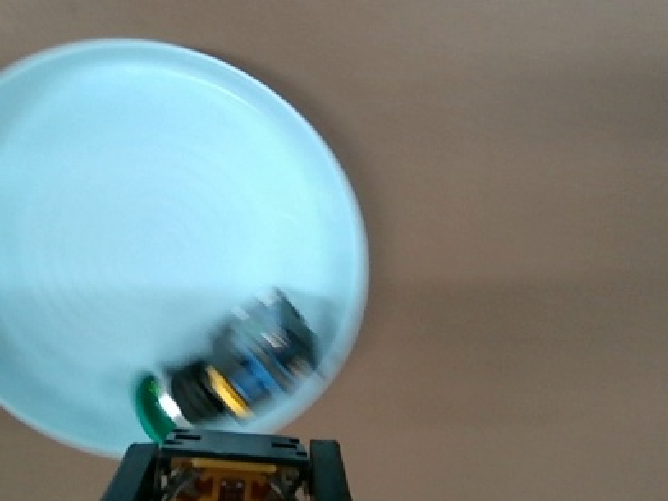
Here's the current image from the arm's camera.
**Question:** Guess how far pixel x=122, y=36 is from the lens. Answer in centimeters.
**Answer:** 24.2 centimeters

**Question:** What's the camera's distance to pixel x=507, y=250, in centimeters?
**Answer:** 28.8 centimeters

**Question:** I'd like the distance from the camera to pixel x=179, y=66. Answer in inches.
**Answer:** 9.5 inches

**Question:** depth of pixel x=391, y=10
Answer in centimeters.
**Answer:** 24.9 centimeters

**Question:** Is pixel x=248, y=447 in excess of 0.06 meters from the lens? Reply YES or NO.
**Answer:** YES

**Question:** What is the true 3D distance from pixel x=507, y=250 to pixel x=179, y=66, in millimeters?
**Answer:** 160 millimeters

